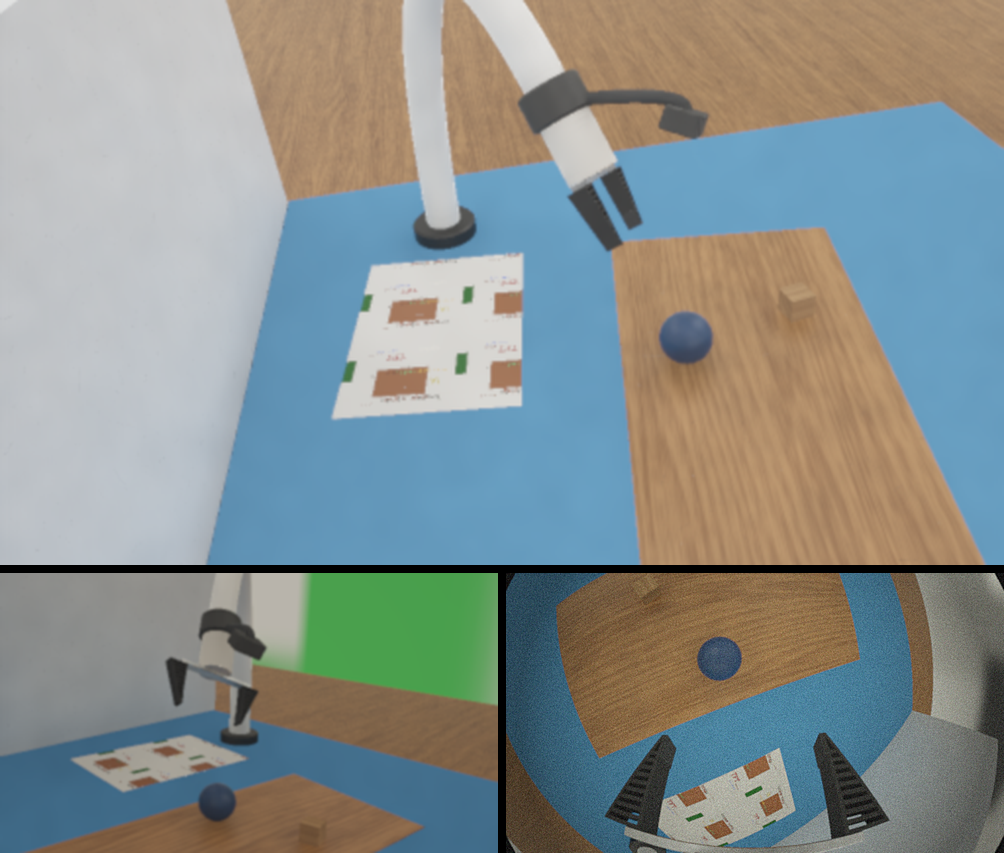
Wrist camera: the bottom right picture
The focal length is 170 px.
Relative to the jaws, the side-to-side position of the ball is 0.030 metres left.
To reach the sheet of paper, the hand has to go left.
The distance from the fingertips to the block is 0.225 metres.
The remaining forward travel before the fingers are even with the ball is 0.106 metres.
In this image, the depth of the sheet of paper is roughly 0.310 metres.
